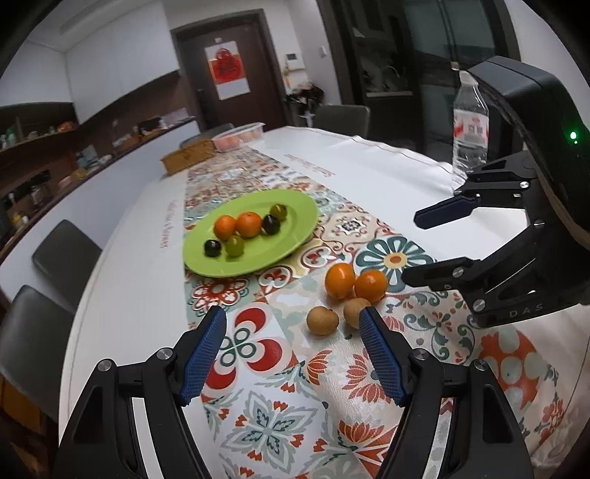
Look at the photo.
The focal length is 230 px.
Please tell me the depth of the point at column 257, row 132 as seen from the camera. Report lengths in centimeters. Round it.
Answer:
The point at column 257, row 132 sits about 97 centimeters away.
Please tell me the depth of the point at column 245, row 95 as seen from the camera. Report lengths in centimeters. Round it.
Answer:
The point at column 245, row 95 sits about 197 centimeters away.
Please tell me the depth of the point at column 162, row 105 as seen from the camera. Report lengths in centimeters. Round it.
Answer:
The point at column 162, row 105 sits about 153 centimeters away.
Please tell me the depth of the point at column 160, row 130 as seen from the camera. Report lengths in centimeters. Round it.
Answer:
The point at column 160, row 130 sits about 154 centimeters away.
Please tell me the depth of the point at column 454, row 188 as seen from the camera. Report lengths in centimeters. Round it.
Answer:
The point at column 454, row 188 sits about 32 centimeters away.
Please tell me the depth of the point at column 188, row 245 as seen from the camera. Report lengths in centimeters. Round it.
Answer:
The point at column 188, row 245 sits about 33 centimeters away.
